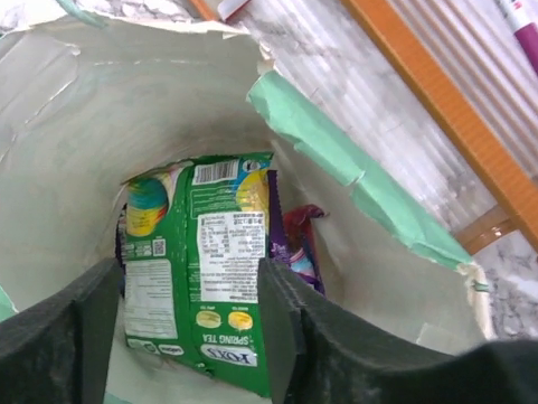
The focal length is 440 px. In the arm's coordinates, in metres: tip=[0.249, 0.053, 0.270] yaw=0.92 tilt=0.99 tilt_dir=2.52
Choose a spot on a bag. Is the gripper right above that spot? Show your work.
Bag: at (74, 107)
Spot straight below the gripper: (203, 262)
Offset right in the image: about -0.061 m
Offset up in the image: about 0.077 m
Image right, in the arm's axes = (cos(yaw), sin(yaw)) = (cos(0.92), sin(0.92)) = (0.606, 0.796)
Image up, in the arm's axes = (-sin(yaw), cos(yaw)) = (-0.796, 0.606)
Move = offset right * image right + offset up * image up = -0.061 * (0.606, 0.796) + 0.077 * (-0.796, 0.606) = (-0.098, -0.002) m
Target = tip + move = (0.249, 0.053) + (-0.098, -0.002) = (0.151, 0.051) m
Length of the move = sqrt((-0.098)^2 + (-0.002)^2) = 0.098 m
Lined up (within 0.02 m)? 0.098 >= 0.02, so no
